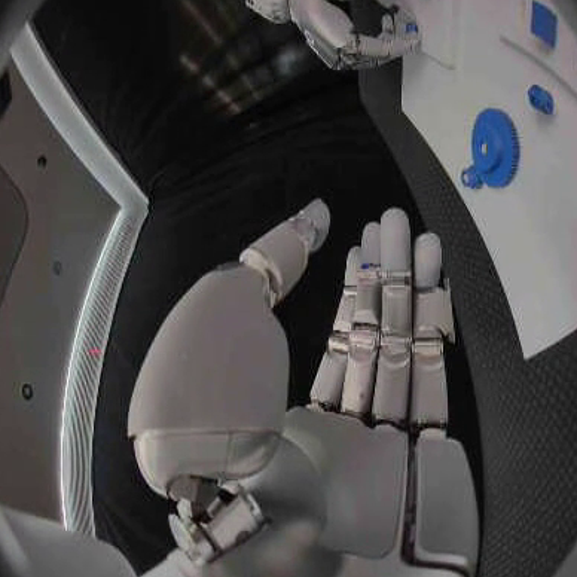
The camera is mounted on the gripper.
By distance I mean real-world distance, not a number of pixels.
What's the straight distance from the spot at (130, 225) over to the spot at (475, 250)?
1.915 meters.
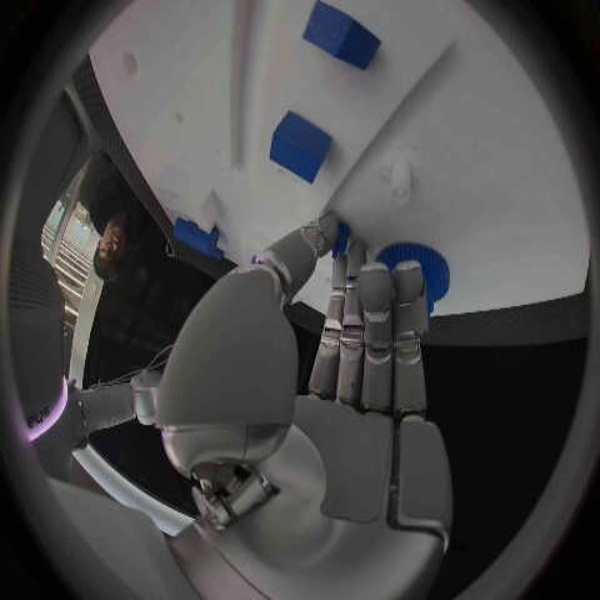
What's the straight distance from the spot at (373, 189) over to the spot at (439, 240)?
0.051 meters.
